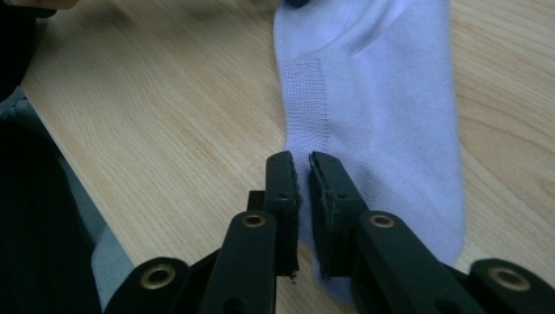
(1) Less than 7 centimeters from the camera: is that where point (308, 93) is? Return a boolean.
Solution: False
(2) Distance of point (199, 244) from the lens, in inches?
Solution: Approx. 4.4 inches
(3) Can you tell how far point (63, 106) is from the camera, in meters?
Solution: Approx. 0.148 meters
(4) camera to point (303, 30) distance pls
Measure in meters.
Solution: Approx. 0.137 meters
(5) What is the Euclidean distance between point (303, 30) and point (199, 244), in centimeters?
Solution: Approx. 10.7 centimeters
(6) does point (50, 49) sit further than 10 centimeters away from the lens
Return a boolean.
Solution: True
